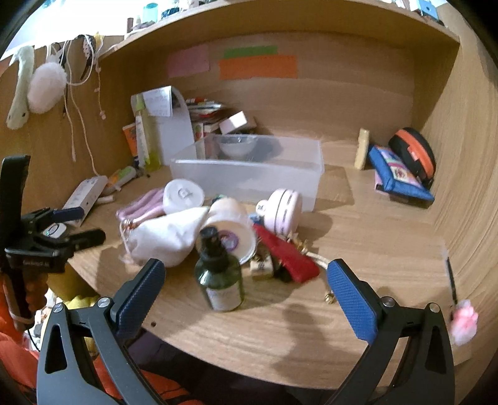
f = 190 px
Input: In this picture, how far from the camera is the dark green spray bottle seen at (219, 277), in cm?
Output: 14.5
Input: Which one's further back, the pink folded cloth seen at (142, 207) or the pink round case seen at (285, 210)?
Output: pink folded cloth
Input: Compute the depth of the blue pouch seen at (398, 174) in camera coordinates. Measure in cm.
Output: 27.0
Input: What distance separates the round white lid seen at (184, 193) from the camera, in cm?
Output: 28.4
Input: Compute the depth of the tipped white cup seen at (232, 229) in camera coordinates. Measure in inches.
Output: 7.7
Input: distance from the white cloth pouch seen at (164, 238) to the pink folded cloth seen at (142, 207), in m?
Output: 0.160
